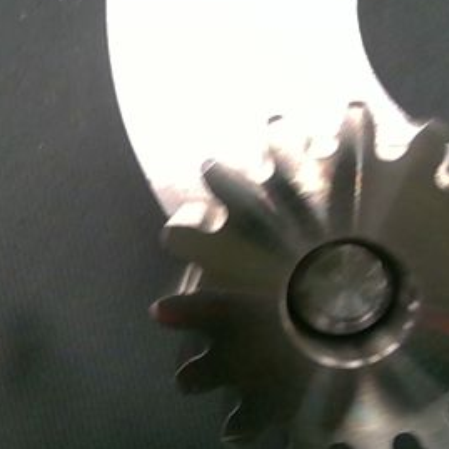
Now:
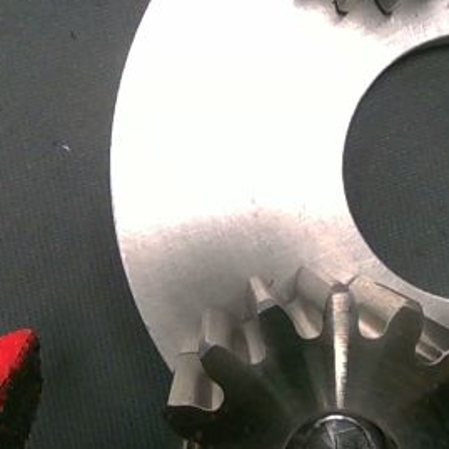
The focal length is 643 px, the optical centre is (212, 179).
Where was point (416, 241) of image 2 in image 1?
[436, 90]
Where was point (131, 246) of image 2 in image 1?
[130, 96]
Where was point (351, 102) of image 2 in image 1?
out of view
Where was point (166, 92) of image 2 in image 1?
out of view
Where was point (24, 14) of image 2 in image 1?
out of view
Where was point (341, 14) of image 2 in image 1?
out of view
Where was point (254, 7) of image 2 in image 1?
out of view
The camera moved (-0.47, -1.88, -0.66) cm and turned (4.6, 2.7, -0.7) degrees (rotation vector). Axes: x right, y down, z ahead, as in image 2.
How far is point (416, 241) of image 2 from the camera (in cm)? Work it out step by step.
In image 1: (436, 90)
Lens distortion: small
Corrected for the turn = (436, 90) rotated by (-4.6, -2.7, 0.7) degrees = (402, 146)
Parallax in y = 146 − 241 = -95 px
Pixels from centre = 146 − 179 = -33 px
Depth = (focal length × move down − pixels from centre × move ahead) ÷ parallax = (643 × (-1.88) − (-33) × (-0.66)) ÷ (-95) = (-1208.84 − 21.78) ÷ (-95) = -1230.62 ÷ (-95) = 13.0 cm
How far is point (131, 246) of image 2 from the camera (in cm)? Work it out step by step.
In image 1: (130, 96)
Lens distortion: small
Corrected for the turn = (130, 96) rotated by (-4.6, -2.7, 0.7) degrees = (100, 146)
Parallax in y = 146 − 246 = -100 px
Pixels from centre = 146 − 179 = -33 px
Depth = (focal length × move down − pixels from centre × move ahead) ÷ parallax = (643 × (-1.88) − (-33) × (-0.66)) ÷ (-100) = (-1208.84 − 21.78) ÷ (-100) = -1230.62 ÷ (-100) = 12.3 cm
